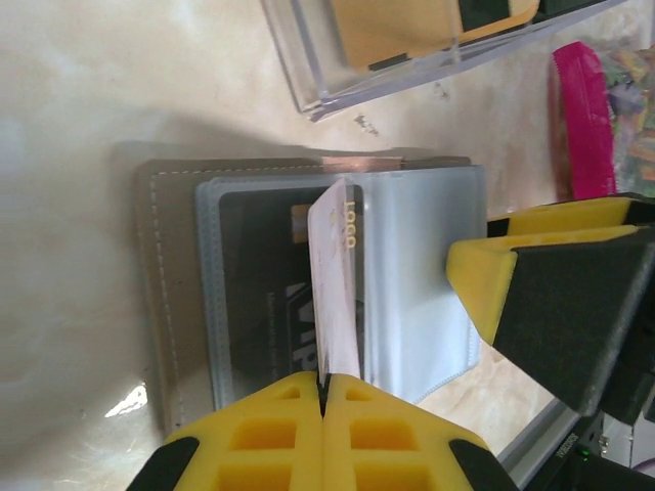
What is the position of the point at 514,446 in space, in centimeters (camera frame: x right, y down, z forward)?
(13.5, 13.8, 27.8)

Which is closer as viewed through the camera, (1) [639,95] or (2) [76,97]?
(2) [76,97]

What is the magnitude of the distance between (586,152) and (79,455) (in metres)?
0.307

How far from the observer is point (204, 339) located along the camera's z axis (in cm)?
10.6

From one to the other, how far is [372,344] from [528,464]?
24.4 cm

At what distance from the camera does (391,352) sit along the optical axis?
152mm

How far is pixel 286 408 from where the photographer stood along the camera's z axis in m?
0.073

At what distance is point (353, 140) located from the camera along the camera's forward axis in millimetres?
146

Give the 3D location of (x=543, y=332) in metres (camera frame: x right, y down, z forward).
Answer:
(0.072, 0.027, 0.129)

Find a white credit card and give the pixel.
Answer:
(337, 271)

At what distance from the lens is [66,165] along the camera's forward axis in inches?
3.43

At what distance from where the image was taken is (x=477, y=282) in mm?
145

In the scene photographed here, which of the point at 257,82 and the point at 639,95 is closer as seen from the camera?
the point at 257,82

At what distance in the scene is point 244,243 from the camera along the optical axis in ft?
0.353

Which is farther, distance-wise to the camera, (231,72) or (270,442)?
(231,72)

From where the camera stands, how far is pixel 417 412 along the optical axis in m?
0.072

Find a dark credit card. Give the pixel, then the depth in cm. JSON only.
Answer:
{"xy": [262, 297], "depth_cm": 11.2}

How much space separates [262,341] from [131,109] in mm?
68

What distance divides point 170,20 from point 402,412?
0.104 meters
